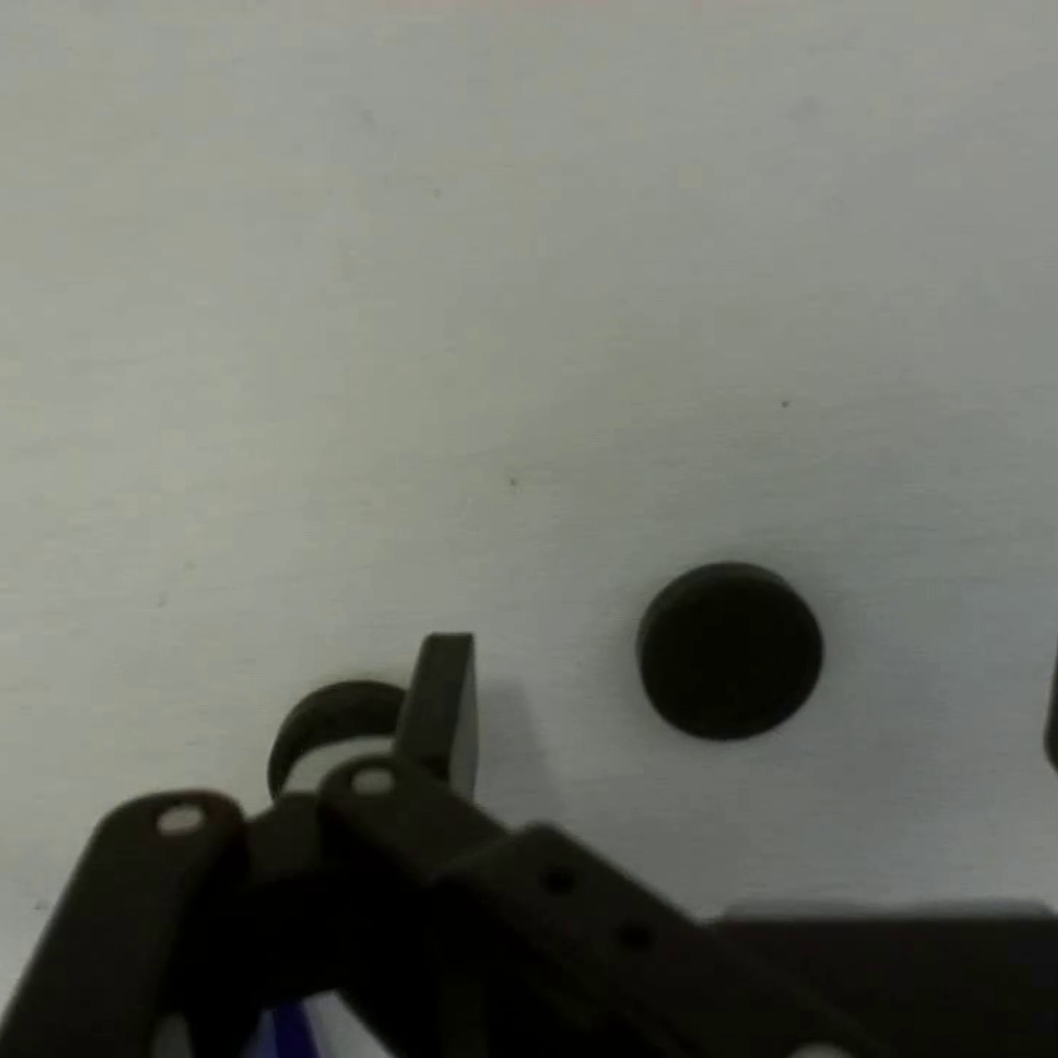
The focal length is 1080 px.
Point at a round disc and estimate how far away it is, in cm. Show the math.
Location: (729, 654)
Endpoints: (640, 680), (817, 621)
Apparent size = sqrt((817 - 640)^2 + (680 - 621)^2) = 187 px
Real size: about 3.1 cm
Depth = focal length * real size / apparent size = 1080 * 3.1 / 187 = 17.9 cm
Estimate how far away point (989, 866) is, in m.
0.208
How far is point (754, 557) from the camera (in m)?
0.181
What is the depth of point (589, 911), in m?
0.089
